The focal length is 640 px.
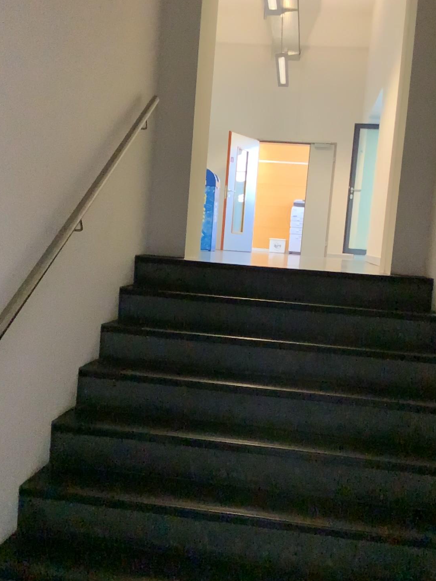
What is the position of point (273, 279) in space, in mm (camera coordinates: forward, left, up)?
(3527, -307, 60)

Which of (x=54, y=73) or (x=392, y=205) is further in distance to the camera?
(x=392, y=205)

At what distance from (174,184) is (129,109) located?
2.70ft

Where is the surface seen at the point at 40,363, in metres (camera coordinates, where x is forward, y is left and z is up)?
(2.41, 0.67, -0.28)

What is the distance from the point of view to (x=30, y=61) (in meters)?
2.10

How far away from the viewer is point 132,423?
2.71 meters

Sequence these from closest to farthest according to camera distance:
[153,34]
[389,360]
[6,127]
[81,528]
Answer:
[6,127], [81,528], [389,360], [153,34]

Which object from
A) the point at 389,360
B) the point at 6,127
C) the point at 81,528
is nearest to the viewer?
the point at 6,127

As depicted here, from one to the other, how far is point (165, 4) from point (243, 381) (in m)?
2.26

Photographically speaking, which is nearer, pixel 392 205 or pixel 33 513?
pixel 33 513

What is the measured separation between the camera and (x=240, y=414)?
108 inches

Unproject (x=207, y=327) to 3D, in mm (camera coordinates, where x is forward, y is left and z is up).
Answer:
(3214, 53, -187)

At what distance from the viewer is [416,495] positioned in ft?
7.76

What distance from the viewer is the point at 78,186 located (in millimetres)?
2629

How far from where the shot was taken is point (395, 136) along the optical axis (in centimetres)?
370

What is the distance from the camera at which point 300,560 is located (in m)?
2.19

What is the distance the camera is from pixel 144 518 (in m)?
2.30

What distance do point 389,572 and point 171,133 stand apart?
272cm

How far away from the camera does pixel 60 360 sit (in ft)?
8.67

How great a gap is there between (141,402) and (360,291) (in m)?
1.32

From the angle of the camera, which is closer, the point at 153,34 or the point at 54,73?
the point at 54,73

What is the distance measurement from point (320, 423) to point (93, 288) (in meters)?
1.21

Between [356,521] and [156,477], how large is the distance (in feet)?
2.57
